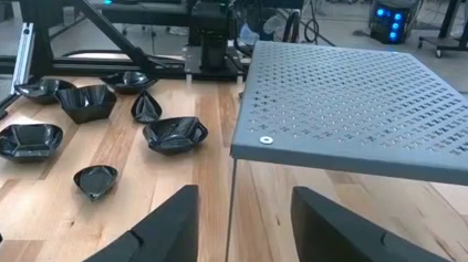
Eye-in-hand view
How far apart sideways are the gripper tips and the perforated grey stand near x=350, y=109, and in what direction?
right by 11.1 centimeters
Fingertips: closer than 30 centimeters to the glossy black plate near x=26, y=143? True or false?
false
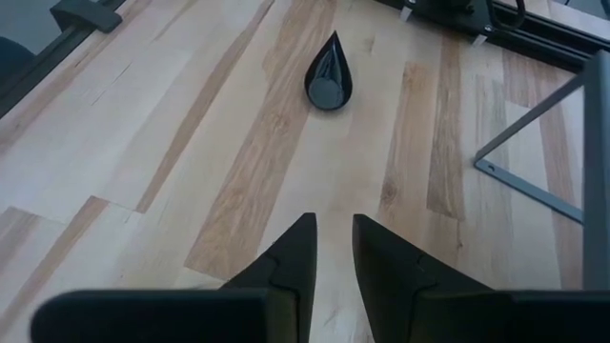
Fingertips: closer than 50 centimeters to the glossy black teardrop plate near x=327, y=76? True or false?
true
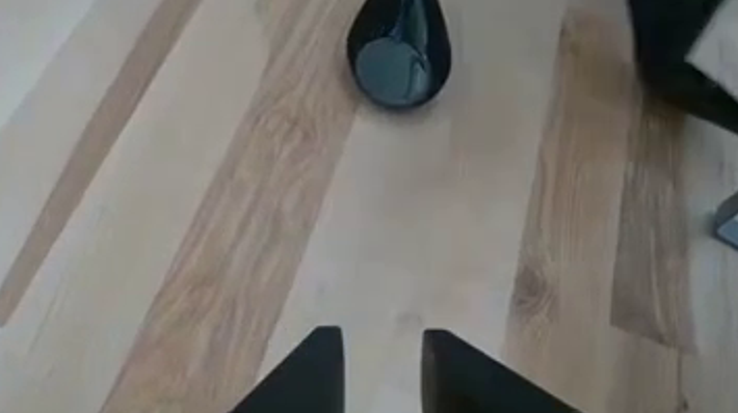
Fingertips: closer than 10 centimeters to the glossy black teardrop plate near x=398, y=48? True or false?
false
